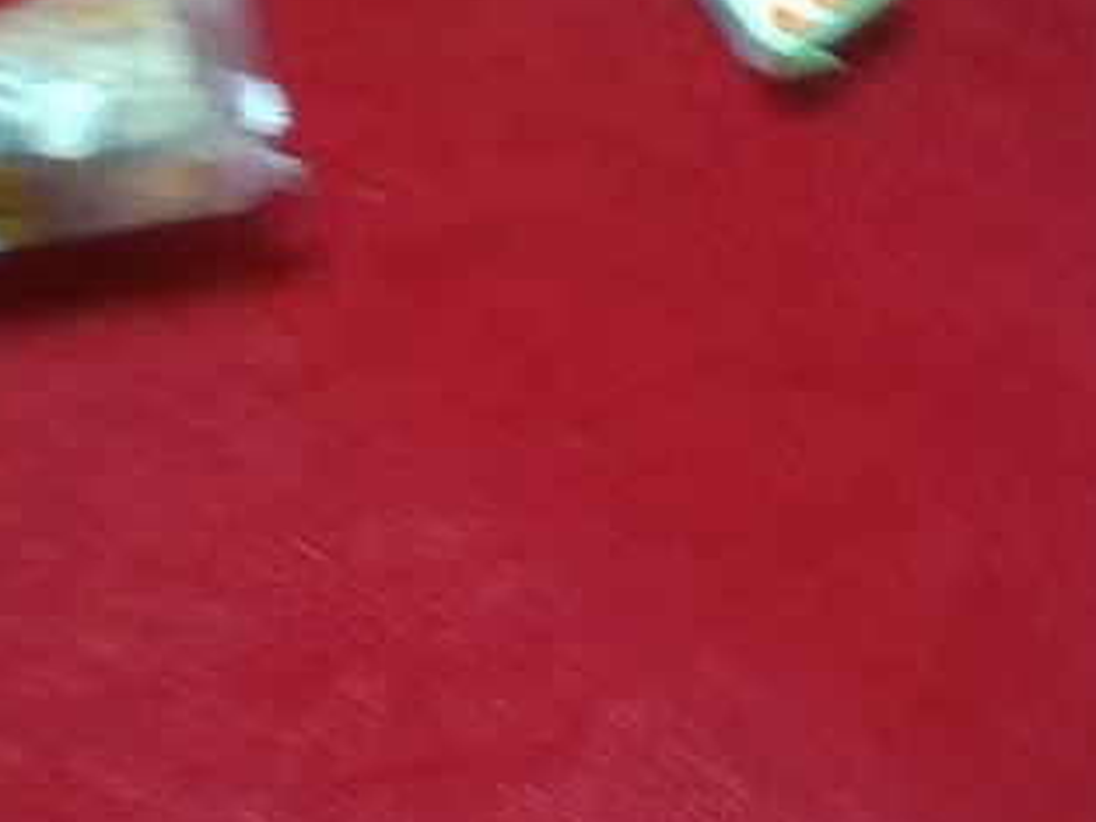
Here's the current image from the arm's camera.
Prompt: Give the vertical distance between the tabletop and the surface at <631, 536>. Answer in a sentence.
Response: It's 0.0 cm up.

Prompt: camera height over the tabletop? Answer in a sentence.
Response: The camera is at 38.1 cm.

